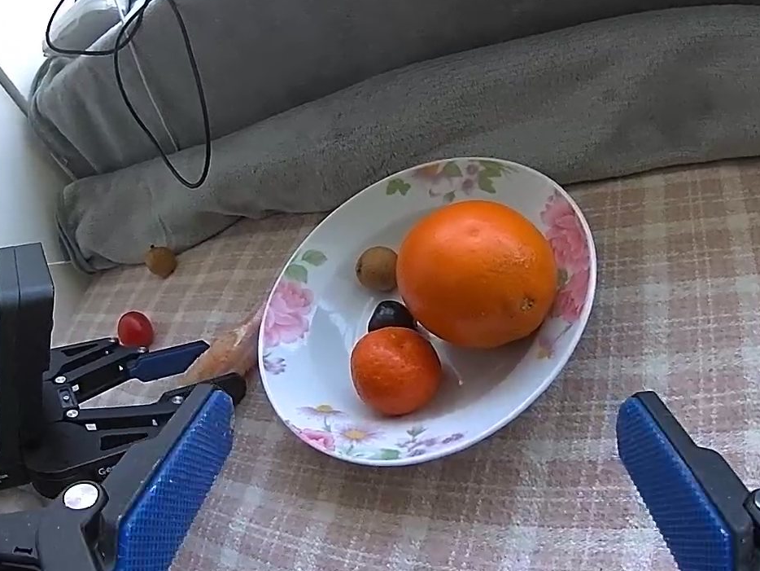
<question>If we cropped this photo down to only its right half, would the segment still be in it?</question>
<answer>no</answer>
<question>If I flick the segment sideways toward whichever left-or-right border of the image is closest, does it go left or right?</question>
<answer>left</answer>
